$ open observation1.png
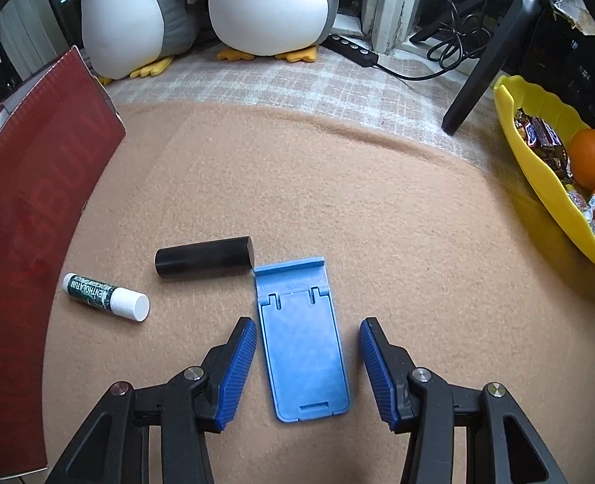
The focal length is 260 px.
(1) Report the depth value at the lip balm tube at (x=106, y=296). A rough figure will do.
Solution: 11cm.
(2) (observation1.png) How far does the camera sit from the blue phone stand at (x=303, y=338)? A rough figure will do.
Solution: 12cm.
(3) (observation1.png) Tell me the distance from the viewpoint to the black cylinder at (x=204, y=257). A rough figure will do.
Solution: 12cm.
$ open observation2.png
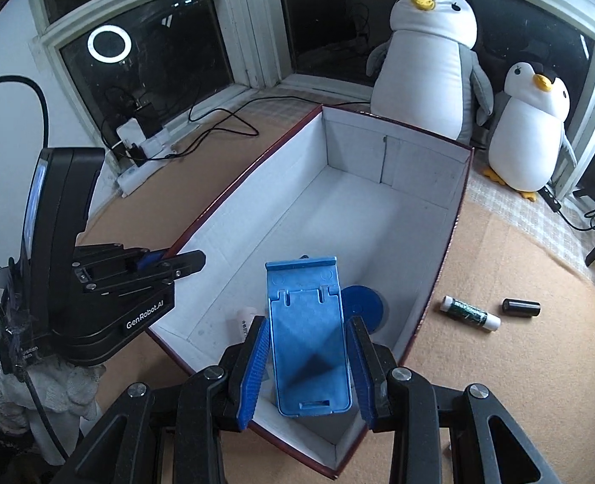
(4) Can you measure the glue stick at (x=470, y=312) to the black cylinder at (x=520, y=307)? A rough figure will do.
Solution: 7cm.
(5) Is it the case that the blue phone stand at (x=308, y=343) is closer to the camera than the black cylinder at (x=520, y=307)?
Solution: Yes.
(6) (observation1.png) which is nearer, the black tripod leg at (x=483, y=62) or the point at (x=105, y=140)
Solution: The black tripod leg at (x=483, y=62).
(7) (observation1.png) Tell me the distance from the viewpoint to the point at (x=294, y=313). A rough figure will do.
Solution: 12cm.
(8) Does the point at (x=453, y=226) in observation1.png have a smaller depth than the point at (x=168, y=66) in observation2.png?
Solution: Yes.
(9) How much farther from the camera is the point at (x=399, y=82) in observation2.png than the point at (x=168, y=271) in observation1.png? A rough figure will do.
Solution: 19cm.
